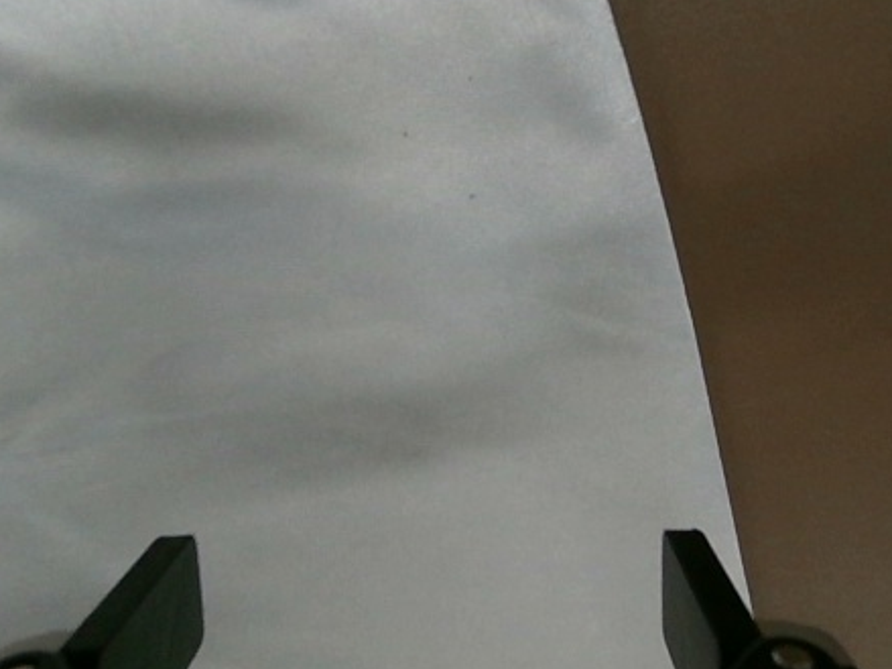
Query: How far is the cloth at (248, 224) from where the fingertips are in meters?
Result: 0.104 meters, roughly.
